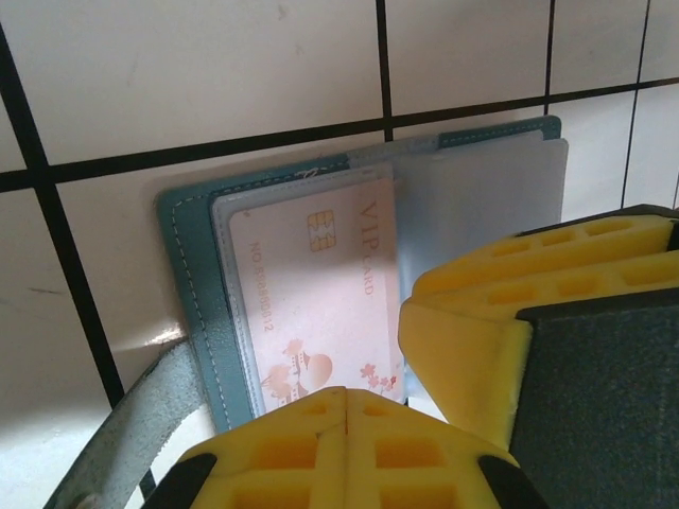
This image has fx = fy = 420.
**Estimate the distance from the camera to the spot at column 25, row 55. [cm] No need to be exact.**
Approximately 8cm

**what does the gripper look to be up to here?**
Probably grasping or moving the open card holder

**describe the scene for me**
A teal holder with clear plastic sleeves lies open on a white surface with a grid of black lines. A pale pink card with a chip is in one of the sleeves, and a grey strap-like piece lies at the lower left. Yellow and black gripper fingers reach in from the bottom and right.

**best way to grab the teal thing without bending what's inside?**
Grip gently by an outer edge

**How far back from the lens is the card holder @ column 192, row 276 (cm)? No need to be exact.**
Approximately 11cm

**Camera-to-spot at column 239, row 486 range (cm)? No need to be exact.**
Approximately 6cm

